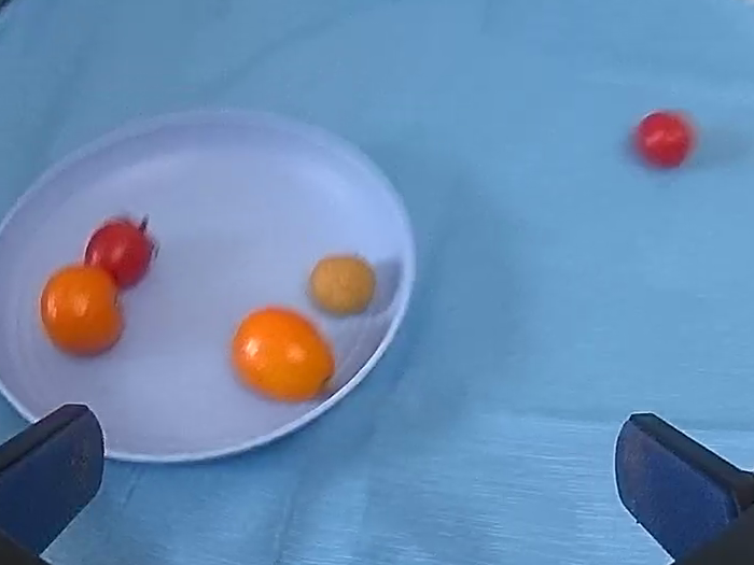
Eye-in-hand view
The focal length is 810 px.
Input: For a two-finger grasp, how wide is the orange fruit located at (x=282, y=358)?
a) 0.04 m
b) 0.09 m
Output: a) 0.04 m
Input: If I'm looking through this camera, how far away is the red fruit located at (x=121, y=246)?
a) 0.64 m
b) 0.19 m
c) 0.35 m
Output: c) 0.35 m
Input: how far away is the orange fruit located at (x=282, y=358) from the camera in this shot
a) 0.18 m
b) 0.31 m
Output: b) 0.31 m
